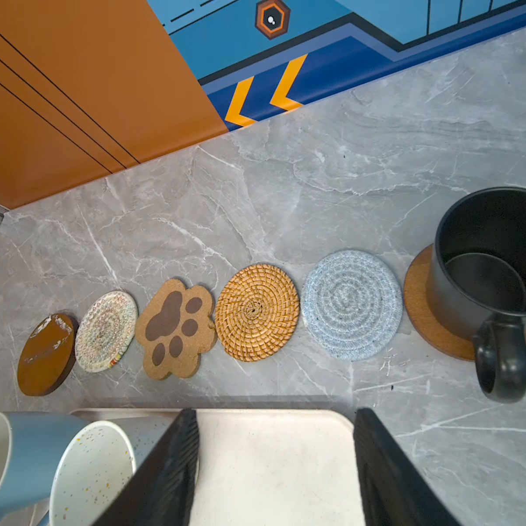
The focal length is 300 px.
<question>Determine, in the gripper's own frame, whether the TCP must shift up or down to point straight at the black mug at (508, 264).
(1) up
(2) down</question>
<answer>(2)</answer>
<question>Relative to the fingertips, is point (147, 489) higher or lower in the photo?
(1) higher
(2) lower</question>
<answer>(2)</answer>
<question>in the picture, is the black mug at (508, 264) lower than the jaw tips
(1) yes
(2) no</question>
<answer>(2)</answer>
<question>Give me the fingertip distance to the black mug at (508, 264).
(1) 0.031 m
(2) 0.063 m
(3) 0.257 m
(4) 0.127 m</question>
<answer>(3)</answer>
